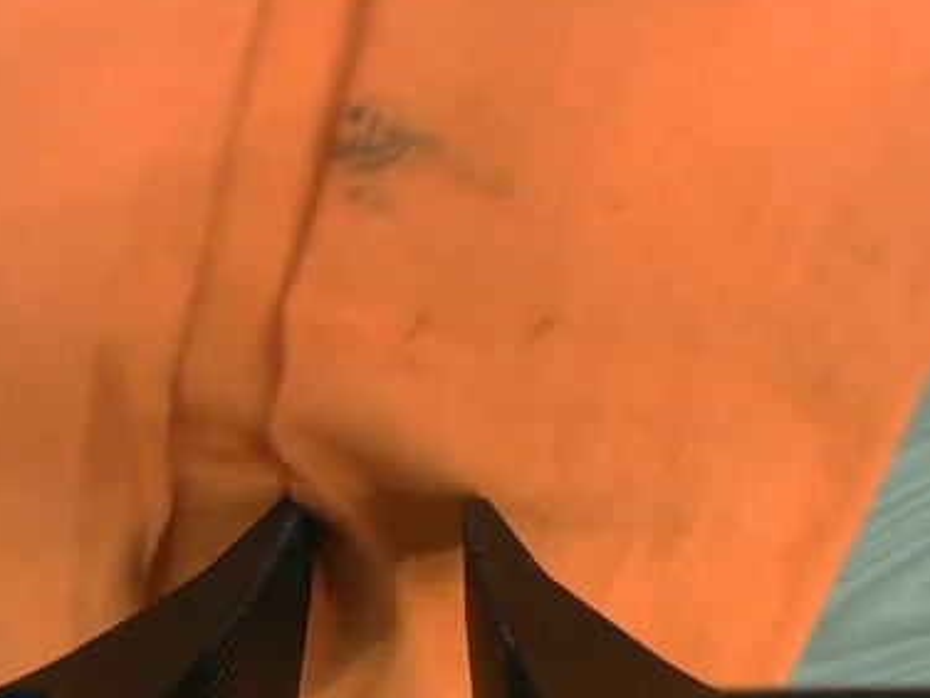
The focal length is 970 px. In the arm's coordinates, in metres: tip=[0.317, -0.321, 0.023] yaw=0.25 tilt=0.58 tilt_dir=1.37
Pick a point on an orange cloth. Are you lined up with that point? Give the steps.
Orange cloth: at (11, 290)
Going straight down, the gripper lands at: (379, 514)
Gap right in the image ≈ -0.049 m
Gap up in the image ≈ 0.038 m
Image right, in the arm's axes = (cos(yaw), sin(yaw)) = (cos(0.25), sin(0.25)) = (0.969, 0.247)
Image up, in the arm's axes = (-sin(yaw), cos(yaw)) = (-0.247, 0.969)
Move = gap right * image right + gap up * image up = -0.049 * (0.969, 0.247) + 0.038 * (-0.247, 0.969) = (-0.057, 0.025) m
New position = tip + move = (0.317, -0.321) + (-0.057, 0.025) = (0.260, -0.296) m
Distance to move = sqrt((-0.057)^2 + 0.025^2) = 0.062 m
Lined up (within 0.02 m)? 0.062 >= 0.02, so no
